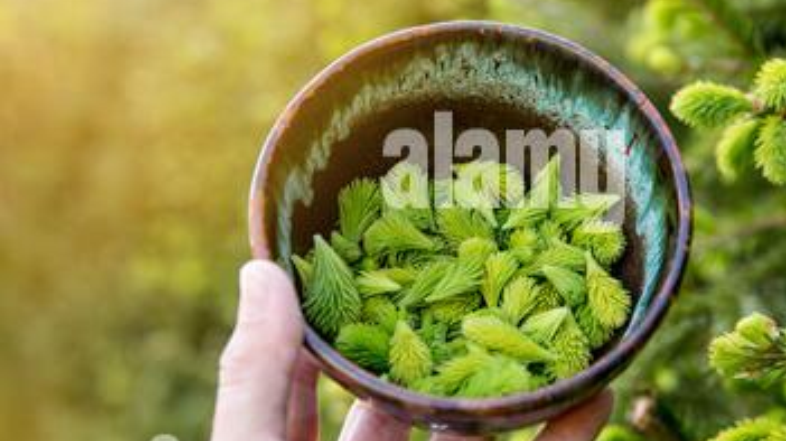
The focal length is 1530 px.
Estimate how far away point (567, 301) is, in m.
0.45
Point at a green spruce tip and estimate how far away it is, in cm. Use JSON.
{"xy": [330, 292], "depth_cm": 44.1}
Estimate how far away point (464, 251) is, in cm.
45.9
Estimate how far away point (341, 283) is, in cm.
44.2
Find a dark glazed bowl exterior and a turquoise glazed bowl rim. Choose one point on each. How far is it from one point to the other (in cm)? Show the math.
Dark glazed bowl exterior: pixel (518, 101), depth ≈ 46.9 cm
Turquoise glazed bowl rim: pixel (513, 401), depth ≈ 40.1 cm
Difference across the image ≈ 8.3 cm
Depth difference = 46.9 − 40.1 = 6.8 cm
Total distance = √(difference across the image² + depth difference²) = √(8.3² + 6.8²) = 10.7 cm
